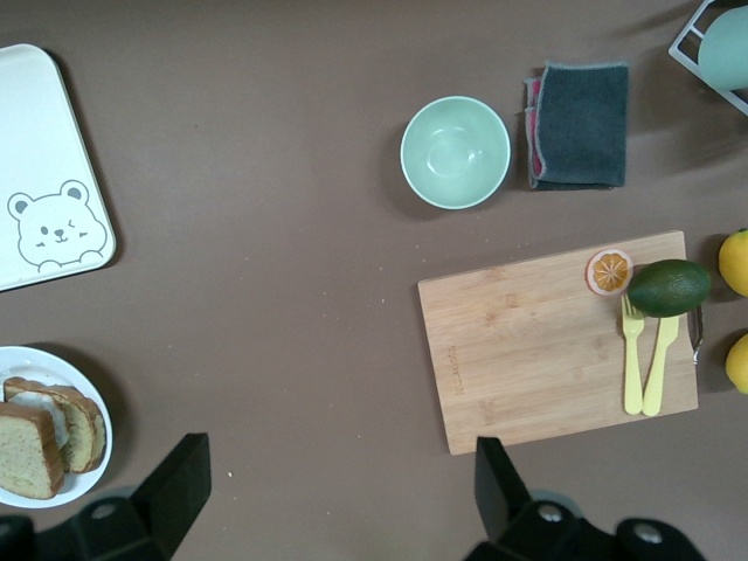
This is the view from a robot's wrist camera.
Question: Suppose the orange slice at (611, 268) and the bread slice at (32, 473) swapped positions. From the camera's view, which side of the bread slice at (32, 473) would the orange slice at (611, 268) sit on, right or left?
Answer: left

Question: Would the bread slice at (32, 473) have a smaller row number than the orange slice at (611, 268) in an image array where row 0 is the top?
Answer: no

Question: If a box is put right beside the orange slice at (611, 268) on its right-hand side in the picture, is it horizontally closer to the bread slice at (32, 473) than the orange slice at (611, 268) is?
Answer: no

